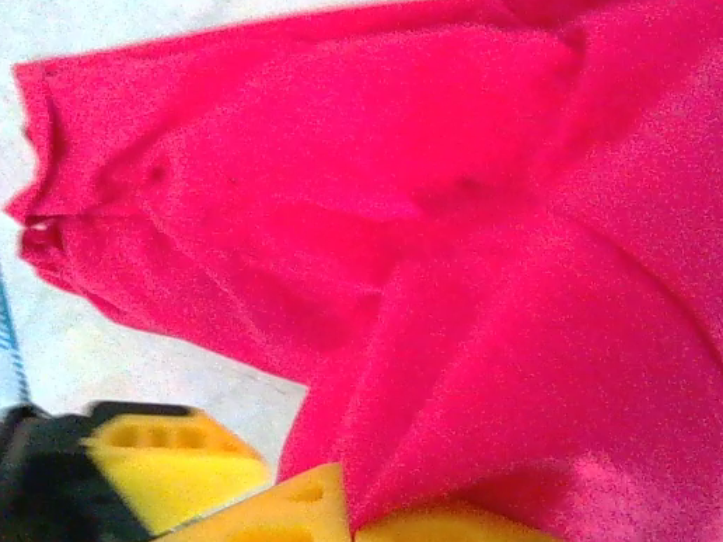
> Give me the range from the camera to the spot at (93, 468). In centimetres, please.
18.7 cm
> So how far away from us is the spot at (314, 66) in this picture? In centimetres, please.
22.6 cm
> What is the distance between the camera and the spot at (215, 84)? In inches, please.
10.9 in
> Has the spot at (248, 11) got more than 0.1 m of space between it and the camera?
yep
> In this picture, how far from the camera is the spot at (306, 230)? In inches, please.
10.0 in
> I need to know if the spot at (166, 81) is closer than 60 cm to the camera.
yep
